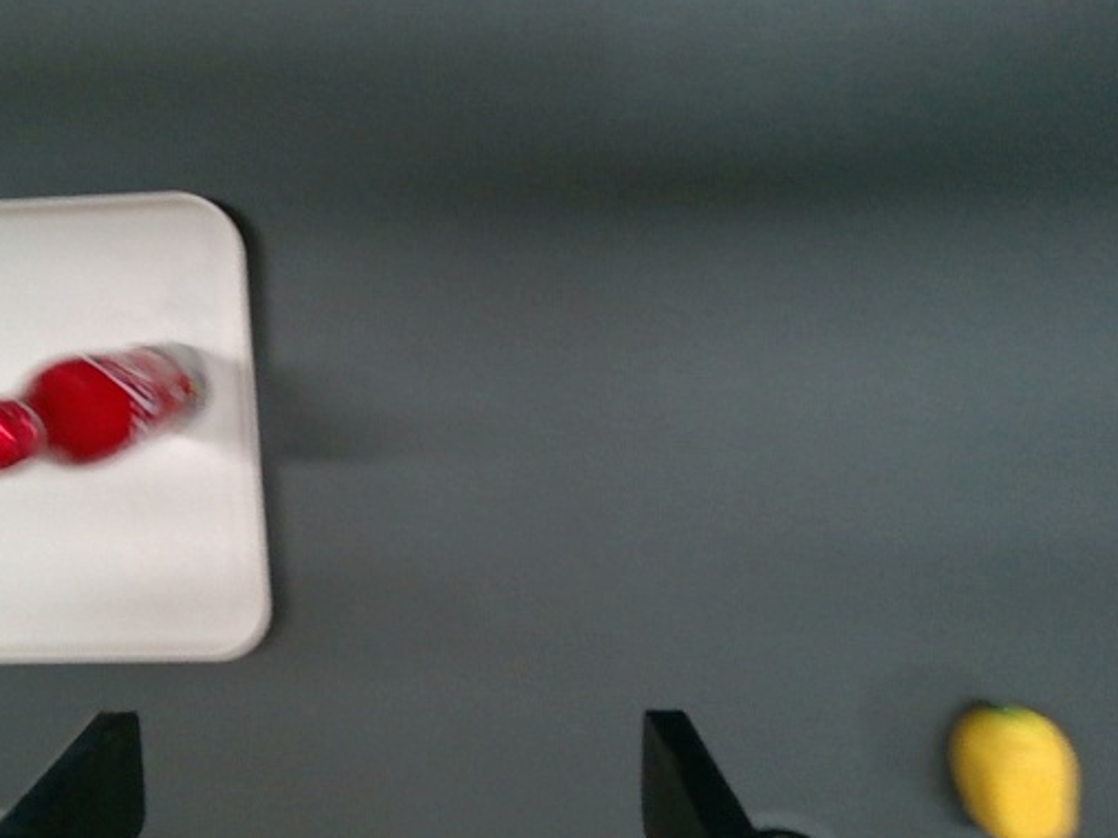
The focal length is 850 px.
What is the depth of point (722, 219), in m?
0.46
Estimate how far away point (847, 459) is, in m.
0.48
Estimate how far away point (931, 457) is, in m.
0.48
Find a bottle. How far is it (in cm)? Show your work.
Pixel: (84, 406)
Edge pixels: (65, 358), (81, 462)
Apparent span = sqrt((81 - 65)**2 + (462 - 358)**2) = 105 px
Physical span ~ 4.4 cm
Distance from the camera = focal length * physical span / apparent span = 850 * 4.4 / 105 = 35.6 cm
